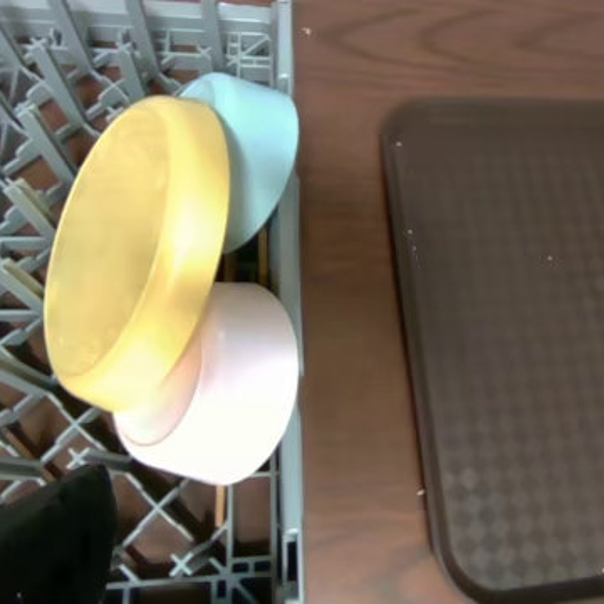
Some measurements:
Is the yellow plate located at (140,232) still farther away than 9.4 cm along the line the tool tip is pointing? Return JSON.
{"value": true}

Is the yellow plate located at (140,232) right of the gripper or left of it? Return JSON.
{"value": "left"}

